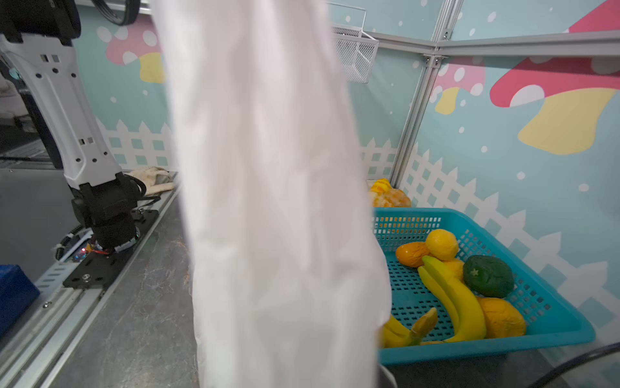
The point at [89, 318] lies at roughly 33.4 cm from the camera.
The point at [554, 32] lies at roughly 38.8 cm from the camera.
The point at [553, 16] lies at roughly 39.0 cm from the camera.
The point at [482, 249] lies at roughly 42.8 cm from the camera.
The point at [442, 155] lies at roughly 62.4 cm from the camera.
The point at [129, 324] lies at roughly 33.2 cm from the camera.
